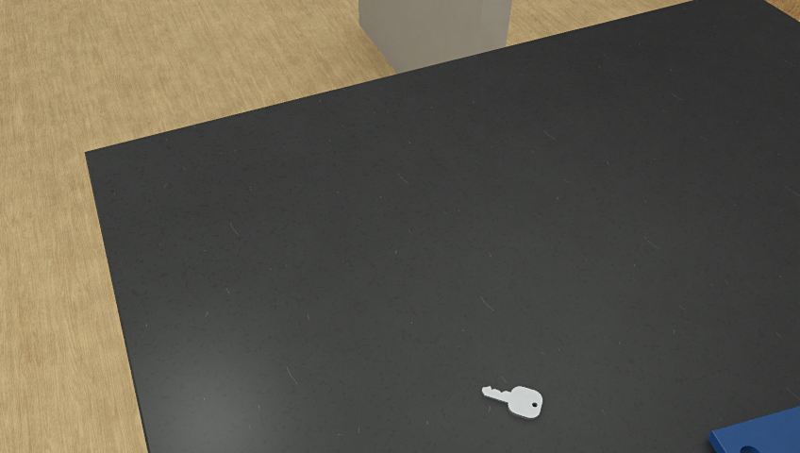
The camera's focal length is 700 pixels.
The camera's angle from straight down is 44 deg.
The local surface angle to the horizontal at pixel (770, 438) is 0 deg.
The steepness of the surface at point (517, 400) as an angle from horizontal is 0 deg.
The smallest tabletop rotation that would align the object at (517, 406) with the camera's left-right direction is 20 deg.
